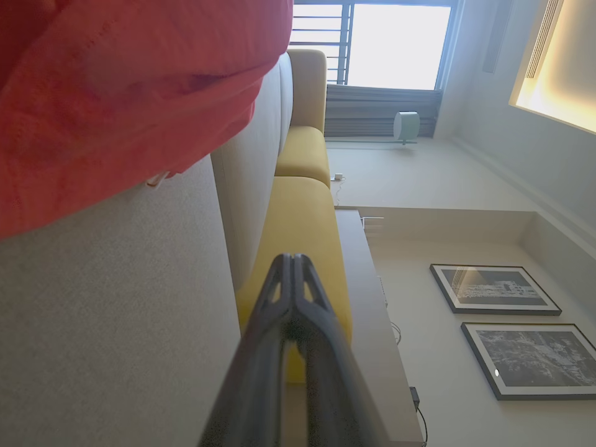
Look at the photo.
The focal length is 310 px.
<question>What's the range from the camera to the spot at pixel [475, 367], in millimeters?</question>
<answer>Its depth is about 1317 mm.</answer>
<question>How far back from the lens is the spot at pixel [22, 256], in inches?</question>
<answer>Its depth is about 5.2 in.</answer>
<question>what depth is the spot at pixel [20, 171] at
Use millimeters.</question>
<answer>119 mm.</answer>
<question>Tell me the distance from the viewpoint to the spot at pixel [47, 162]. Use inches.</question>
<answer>5.0 in or so.</answer>
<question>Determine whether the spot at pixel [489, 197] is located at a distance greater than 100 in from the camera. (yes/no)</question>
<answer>no</answer>
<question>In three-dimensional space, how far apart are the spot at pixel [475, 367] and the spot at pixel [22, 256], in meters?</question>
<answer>Just about 1.593 m.</answer>
